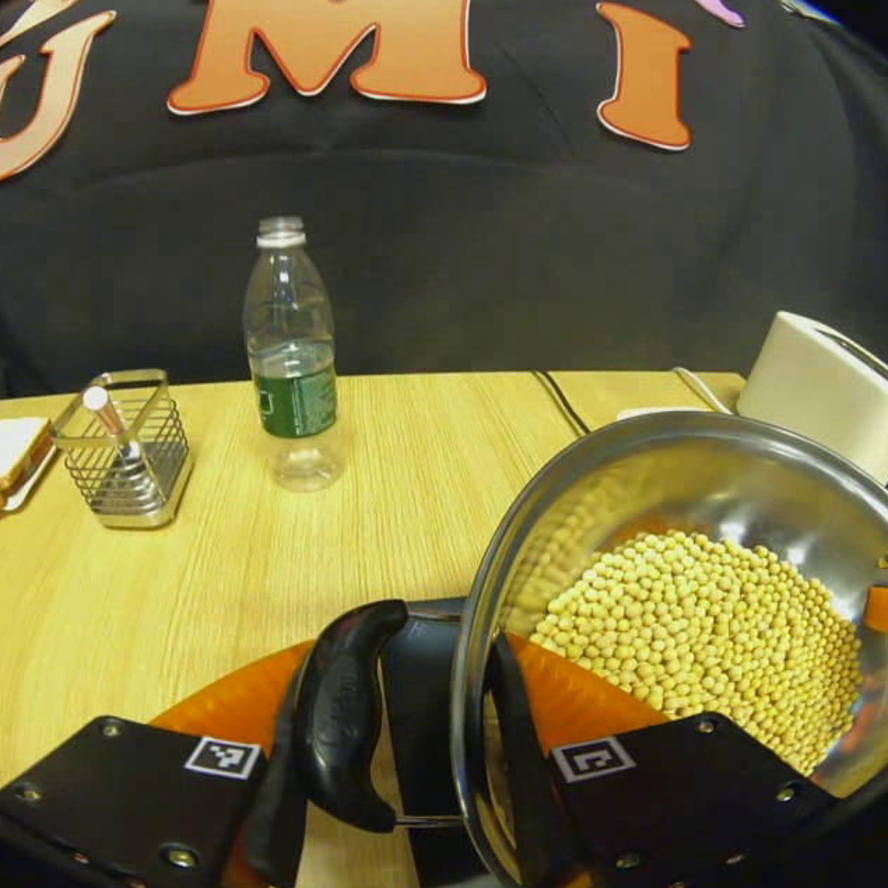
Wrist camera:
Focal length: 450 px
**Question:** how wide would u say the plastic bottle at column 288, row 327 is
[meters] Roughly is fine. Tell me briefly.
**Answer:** Maybe 0.06 m.

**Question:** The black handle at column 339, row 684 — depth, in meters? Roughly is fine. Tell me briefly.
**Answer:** Roughly 0.10 m.

